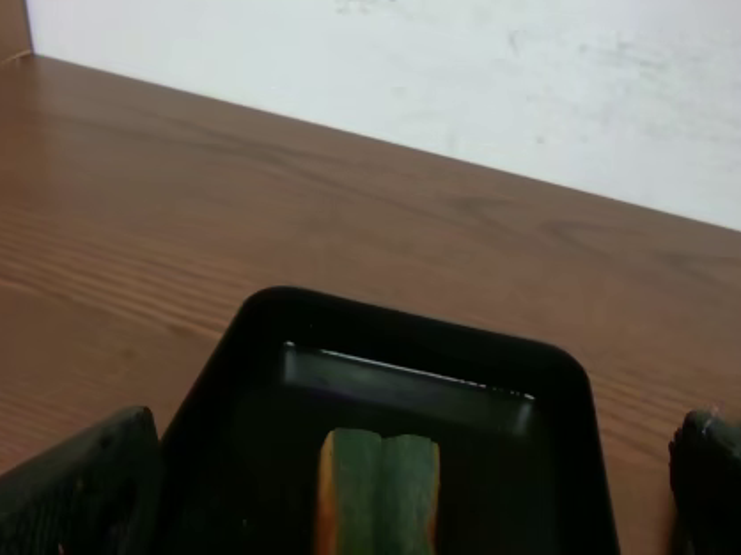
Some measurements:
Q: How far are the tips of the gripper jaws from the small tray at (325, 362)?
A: roughly 243 mm
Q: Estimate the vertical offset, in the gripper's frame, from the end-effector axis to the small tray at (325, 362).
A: down: 138 mm
